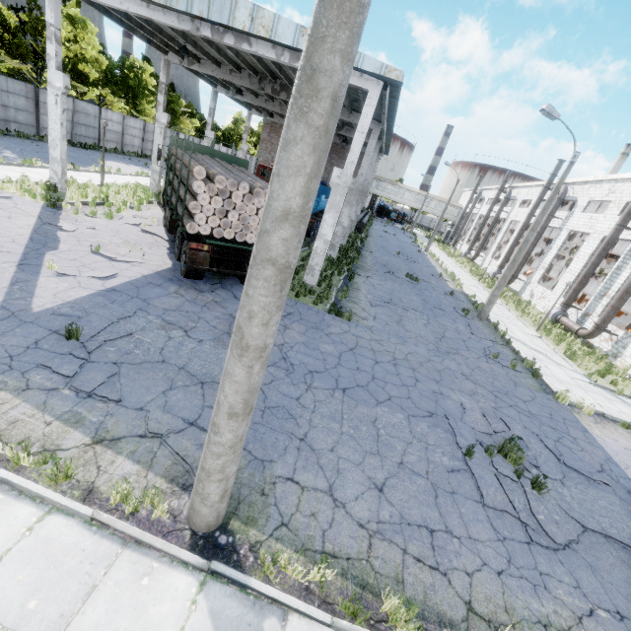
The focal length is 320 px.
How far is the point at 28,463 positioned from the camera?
3986 millimetres

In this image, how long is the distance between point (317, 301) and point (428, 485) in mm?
7494

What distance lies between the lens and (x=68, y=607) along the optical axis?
3070mm

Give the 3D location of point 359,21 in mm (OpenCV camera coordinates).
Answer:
(286, -1918, 2057)

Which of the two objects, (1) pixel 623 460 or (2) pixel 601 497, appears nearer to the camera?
(2) pixel 601 497

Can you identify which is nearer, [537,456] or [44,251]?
[537,456]

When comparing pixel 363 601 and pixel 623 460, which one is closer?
pixel 363 601

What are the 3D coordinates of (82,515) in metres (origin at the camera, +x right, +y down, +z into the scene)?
(-2.74, 2.35, 3.71)

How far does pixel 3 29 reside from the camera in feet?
74.5

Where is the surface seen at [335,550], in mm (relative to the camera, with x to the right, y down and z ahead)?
(277, 3220, 4320)

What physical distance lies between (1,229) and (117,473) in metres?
10.00

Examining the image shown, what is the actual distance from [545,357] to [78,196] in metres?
23.8

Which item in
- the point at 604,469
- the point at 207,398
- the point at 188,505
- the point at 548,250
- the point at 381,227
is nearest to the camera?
the point at 188,505

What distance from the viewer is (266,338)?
2957 millimetres

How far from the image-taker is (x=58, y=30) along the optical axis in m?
12.7

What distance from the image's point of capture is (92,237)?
11.3m

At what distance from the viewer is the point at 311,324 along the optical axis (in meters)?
10.5

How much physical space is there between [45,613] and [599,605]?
287 inches

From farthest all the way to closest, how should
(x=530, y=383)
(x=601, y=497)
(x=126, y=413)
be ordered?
(x=530, y=383) → (x=601, y=497) → (x=126, y=413)

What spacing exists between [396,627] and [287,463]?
8.05ft

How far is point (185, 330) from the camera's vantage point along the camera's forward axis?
7.91 meters

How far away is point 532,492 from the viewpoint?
6.55m

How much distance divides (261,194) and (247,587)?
8957 mm
